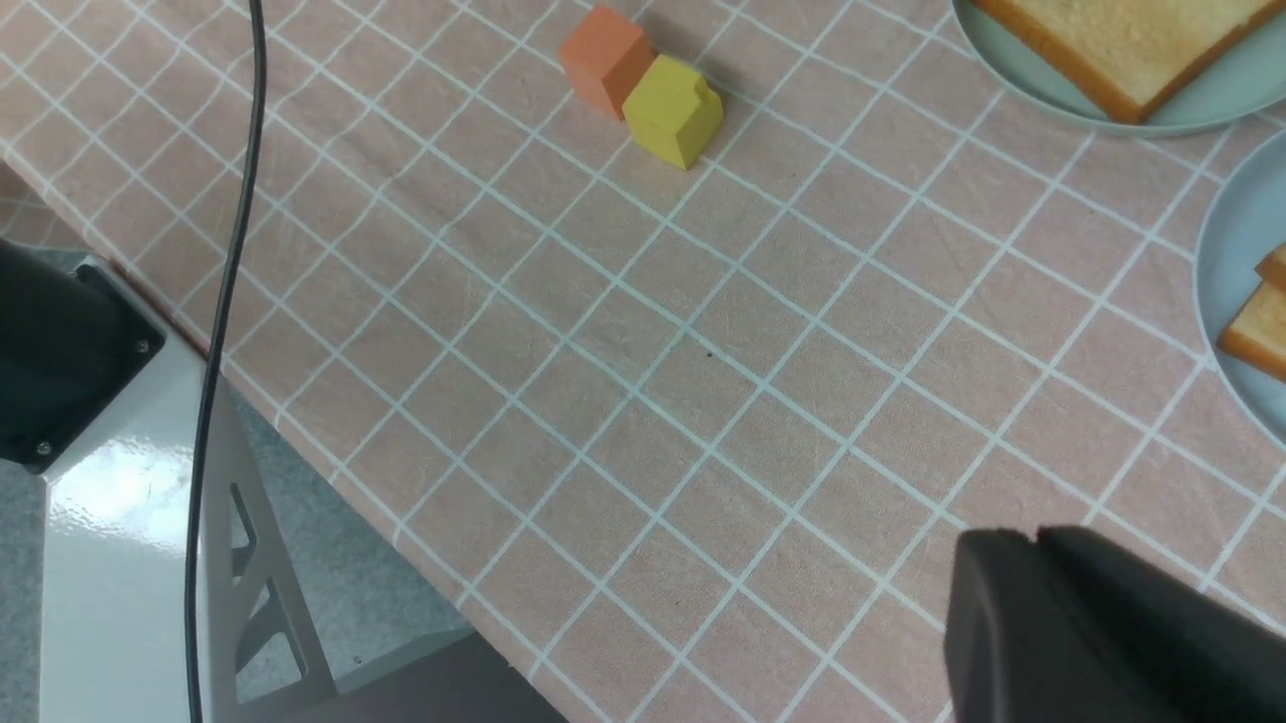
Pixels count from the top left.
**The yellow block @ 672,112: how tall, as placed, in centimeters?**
3.9

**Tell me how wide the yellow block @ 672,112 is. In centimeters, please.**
4.5

